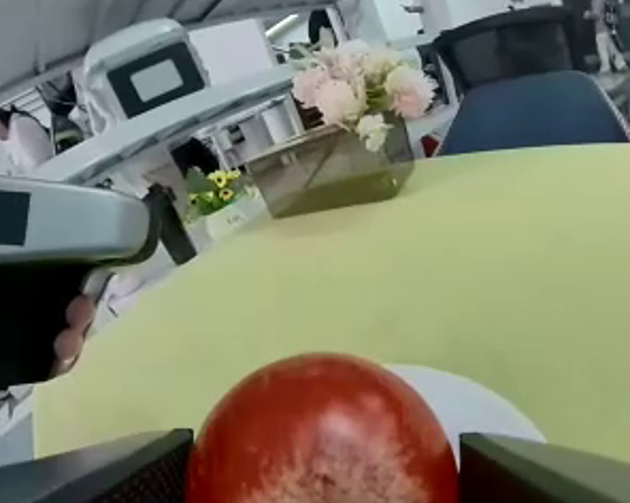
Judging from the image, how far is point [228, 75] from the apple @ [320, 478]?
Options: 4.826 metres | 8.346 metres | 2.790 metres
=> 4.826 metres
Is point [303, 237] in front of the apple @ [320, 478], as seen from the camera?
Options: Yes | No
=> No
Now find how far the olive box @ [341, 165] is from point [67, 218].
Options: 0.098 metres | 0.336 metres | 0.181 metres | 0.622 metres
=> 0.336 metres
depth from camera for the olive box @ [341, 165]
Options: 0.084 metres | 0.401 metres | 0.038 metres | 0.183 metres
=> 0.401 metres
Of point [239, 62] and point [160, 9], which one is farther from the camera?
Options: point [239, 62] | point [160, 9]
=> point [239, 62]
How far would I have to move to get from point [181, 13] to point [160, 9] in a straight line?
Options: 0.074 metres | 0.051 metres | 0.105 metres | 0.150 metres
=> 0.150 metres
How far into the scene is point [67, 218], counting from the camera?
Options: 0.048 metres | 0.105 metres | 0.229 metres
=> 0.105 metres
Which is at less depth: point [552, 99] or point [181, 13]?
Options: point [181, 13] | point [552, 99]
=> point [552, 99]
